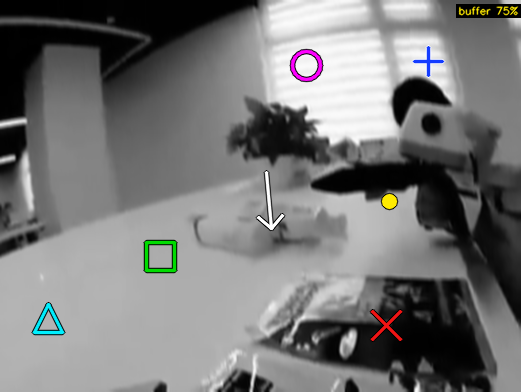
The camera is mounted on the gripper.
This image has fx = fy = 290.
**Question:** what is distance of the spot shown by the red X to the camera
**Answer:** The spot shown by the red X sits about 16.2 cm away.

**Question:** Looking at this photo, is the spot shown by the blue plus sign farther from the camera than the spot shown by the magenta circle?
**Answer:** no

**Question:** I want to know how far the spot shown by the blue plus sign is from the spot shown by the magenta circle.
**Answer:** approx 110.6 cm

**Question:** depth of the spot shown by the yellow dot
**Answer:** 60.9 cm, roughly.

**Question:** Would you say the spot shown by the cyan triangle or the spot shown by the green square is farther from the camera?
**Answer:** The spot shown by the green square is more distant.

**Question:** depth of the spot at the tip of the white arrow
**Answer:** About 35.7 cm from the camera.

